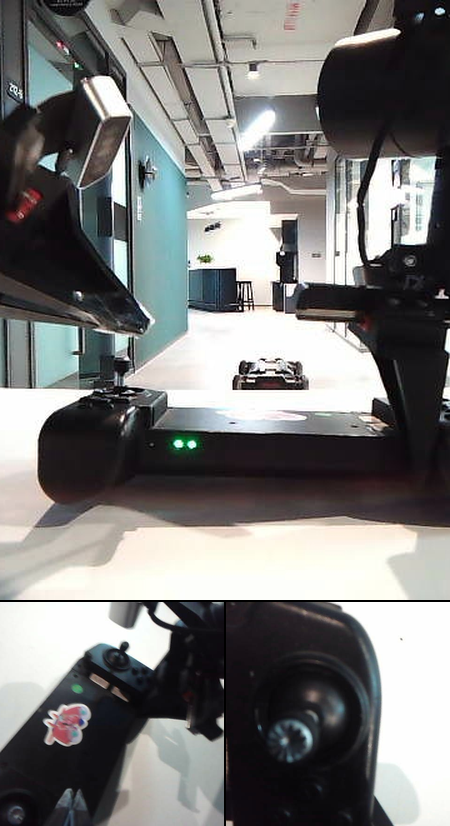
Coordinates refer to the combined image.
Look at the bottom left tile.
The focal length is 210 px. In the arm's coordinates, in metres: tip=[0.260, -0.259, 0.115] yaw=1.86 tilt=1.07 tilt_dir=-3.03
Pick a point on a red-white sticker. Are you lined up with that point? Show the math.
Red-white sticker: pixel (67, 724)
Going straight down, the gripper lands at: (45, 818)
Gap right in the picture ≈ 0.004 m
Gap up in the picture ≈ 0.068 m
Picture right, in the arm's axes = (cos(yaw), sin(yaw)) = (cos(1.86), sin(1.86)) = (-0.285, 0.958)
Picture up, in the arm's axes = (-sin(yaw), cos(yaw)) = (-0.958, -0.285)
Move = gap right × picture right + gap up × picture up = 0.004 × (-0.285, 0.958) + 0.068 × (-0.958, -0.285) = (-0.066, -0.016) m
Goal = tip + move = (0.260, -0.259) + (-0.066, -0.016) = (0.194, -0.275) m
Distance to move = √((-0.066)² + (-0.016)²) = 0.068 m
Lined up (within 0.02 m)? 0.068 ≥ 0.02, so no
